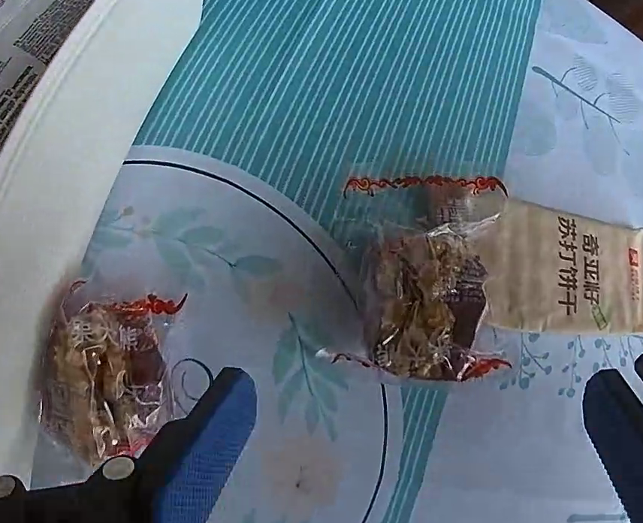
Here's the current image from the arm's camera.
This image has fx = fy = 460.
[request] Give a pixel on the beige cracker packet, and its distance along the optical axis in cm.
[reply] column 569, row 272, 18cm
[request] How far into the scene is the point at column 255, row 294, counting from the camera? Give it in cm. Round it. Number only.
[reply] 17
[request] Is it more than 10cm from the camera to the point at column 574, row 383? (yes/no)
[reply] Yes.
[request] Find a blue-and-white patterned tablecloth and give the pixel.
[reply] column 343, row 43
